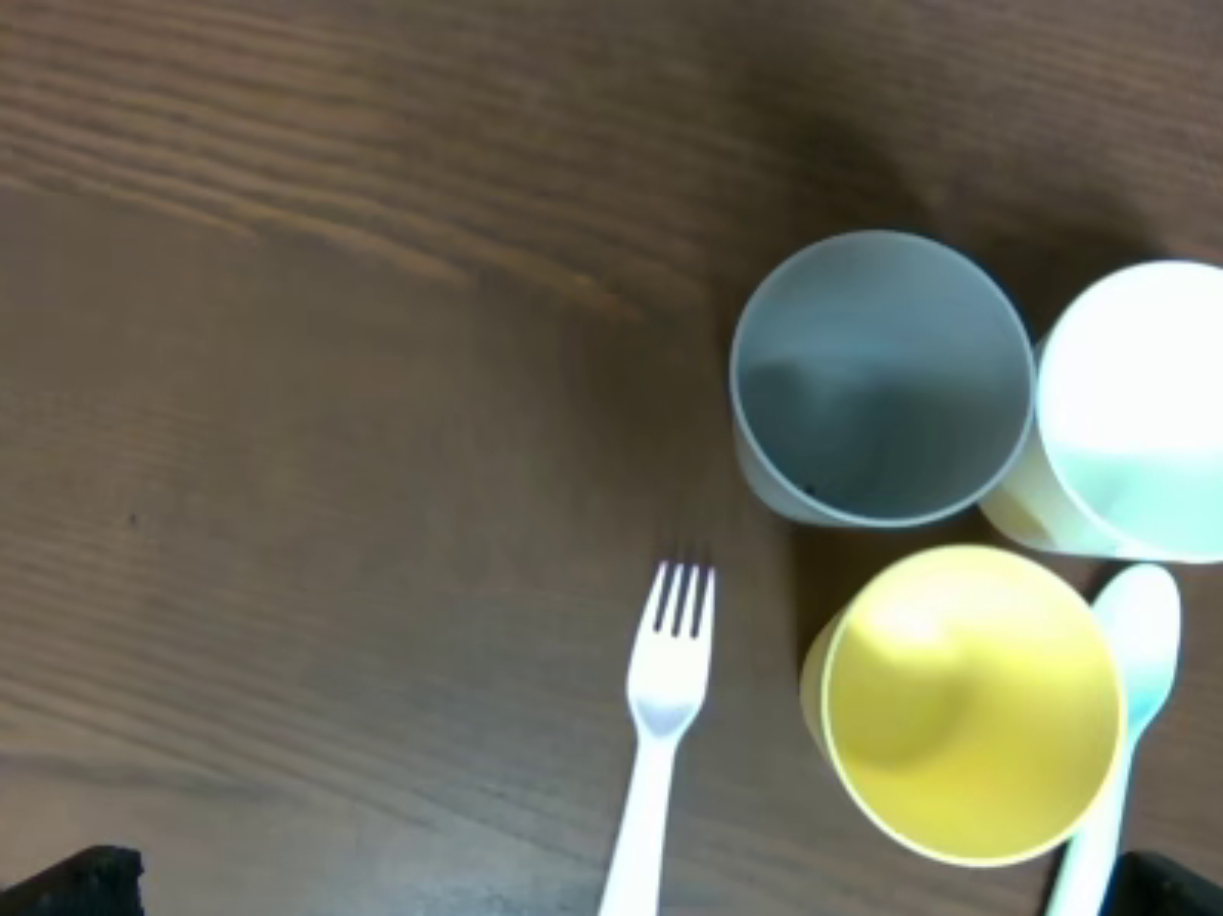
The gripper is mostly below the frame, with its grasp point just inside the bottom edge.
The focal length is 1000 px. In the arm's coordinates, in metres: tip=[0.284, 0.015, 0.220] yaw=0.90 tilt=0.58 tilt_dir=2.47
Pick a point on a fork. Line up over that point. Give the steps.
Fork: at (648, 810)
Where the gripper would land: (601, 741)
Error right in the picture ≈ 0.016 m
Error up in the picture ≈ -0.022 m
Picture right, in the arm's axes = (cos(yaw), sin(yaw)) = (cos(0.90), sin(0.90)) = (0.622, 0.783)
Picture up, in the arm's axes = (-sin(yaw), cos(yaw)) = (-0.783, 0.622)
Move = error right * picture right + error up * picture up = 0.016 * (0.622, 0.783) + (-0.022) * (-0.783, 0.622) = (0.027, -0.001) m
New position = tip + move = (0.284, 0.015) + (0.027, -0.001) = (0.311, 0.014) m
Length of the move = sqrt(0.027^2 + (-0.001)^2) = 0.027 m
Lined up before the move (within 0.02 m)? 0.027 >= 0.02, so no
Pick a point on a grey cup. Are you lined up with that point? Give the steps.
Grey cup: at (878, 381)
Where the gripper would land: (601, 741)
Error right in the picture ≈ 0.089 m
Error up in the picture ≈ 0.116 m
Picture right, in the arm's axes = (cos(yaw), sin(yaw)) = (cos(0.90), sin(0.90)) = (0.622, 0.783)
Picture up, in the arm's axes = (-sin(yaw), cos(yaw)) = (-0.783, 0.622)
Move = error right * picture right + error up * picture up = 0.089 * (0.622, 0.783) + 0.116 * (-0.783, 0.622) = (-0.035, 0.142) m
New position = tip + move = (0.284, 0.015) + (-0.035, 0.142) = (0.249, 0.157) m
Length of the move = sqrt((-0.035)^2 + 0.142^2) = 0.146 m
Lined up (within 0.02 m)? 0.146 >= 0.02, so no
